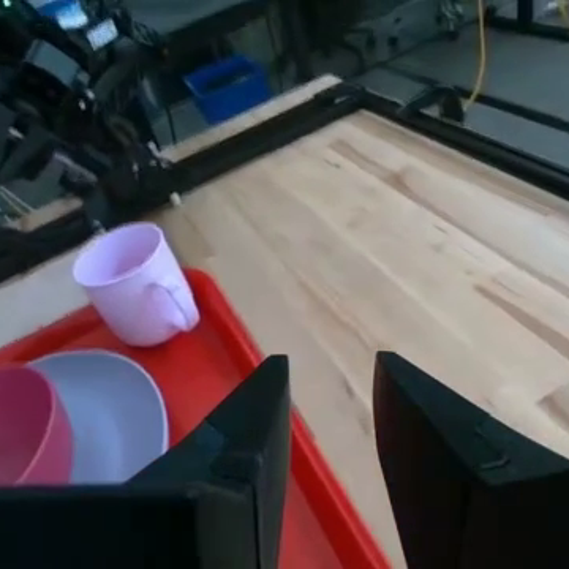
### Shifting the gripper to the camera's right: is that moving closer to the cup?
No

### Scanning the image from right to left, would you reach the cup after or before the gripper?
After

